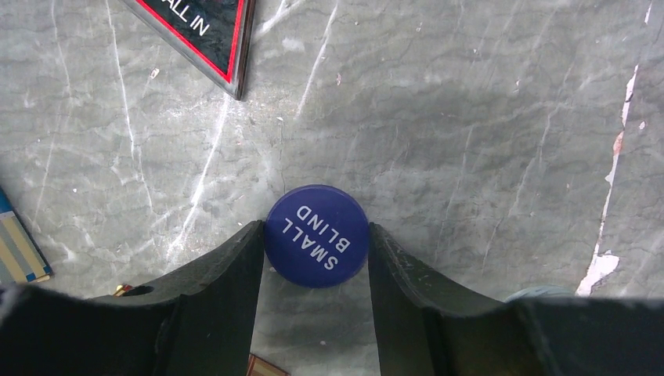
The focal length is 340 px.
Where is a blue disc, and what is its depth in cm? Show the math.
Position in the image: (317, 236)
Opposite edges: (316, 185), (316, 287)
Apparent size = 287 - 185 = 102 px
Real size ≈ 4.6 cm
Distance = focal length · real size / apparent size = 340 · 4.6 / 102 = 15.3 cm
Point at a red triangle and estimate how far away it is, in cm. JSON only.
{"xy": [205, 35], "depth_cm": 13.2}
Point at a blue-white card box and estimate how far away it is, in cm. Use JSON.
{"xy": [18, 251], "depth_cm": 14.6}
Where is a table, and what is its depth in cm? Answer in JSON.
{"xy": [485, 117], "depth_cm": 14.5}
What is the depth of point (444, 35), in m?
0.139
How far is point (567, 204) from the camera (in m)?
0.152
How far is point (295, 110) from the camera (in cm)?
14.4
